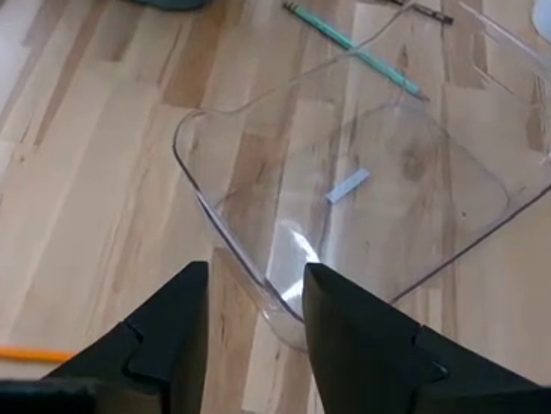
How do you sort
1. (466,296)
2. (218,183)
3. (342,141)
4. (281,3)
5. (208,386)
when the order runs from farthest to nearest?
(281,3) → (342,141) → (218,183) → (466,296) → (208,386)

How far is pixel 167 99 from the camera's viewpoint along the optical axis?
0.46 metres

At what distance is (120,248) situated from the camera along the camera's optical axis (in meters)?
0.38

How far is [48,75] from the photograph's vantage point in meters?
0.46

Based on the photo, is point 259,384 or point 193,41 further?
point 193,41

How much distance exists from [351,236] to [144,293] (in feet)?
0.56

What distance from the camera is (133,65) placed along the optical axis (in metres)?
0.47

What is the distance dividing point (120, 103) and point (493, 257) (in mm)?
352

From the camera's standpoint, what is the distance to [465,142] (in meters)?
0.45

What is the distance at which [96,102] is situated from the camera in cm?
44.9

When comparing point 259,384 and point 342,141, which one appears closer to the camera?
point 259,384

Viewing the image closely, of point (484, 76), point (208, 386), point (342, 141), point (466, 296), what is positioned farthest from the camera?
point (484, 76)

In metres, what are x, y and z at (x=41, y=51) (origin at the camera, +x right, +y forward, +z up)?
(-0.244, 0.476, 0.162)

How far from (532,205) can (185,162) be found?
0.965 feet

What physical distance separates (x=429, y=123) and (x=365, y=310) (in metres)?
0.41

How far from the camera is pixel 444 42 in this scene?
1.682 ft

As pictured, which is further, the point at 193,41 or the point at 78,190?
the point at 193,41

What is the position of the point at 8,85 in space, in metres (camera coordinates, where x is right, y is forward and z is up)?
(-0.266, 0.452, 0.121)

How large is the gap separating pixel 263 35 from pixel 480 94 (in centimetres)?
22.0

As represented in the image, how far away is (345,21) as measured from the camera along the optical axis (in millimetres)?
521

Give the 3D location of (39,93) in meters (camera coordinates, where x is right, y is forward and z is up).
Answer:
(-0.232, 0.451, 0.112)

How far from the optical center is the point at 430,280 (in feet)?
1.27

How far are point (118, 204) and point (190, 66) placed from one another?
0.546 feet
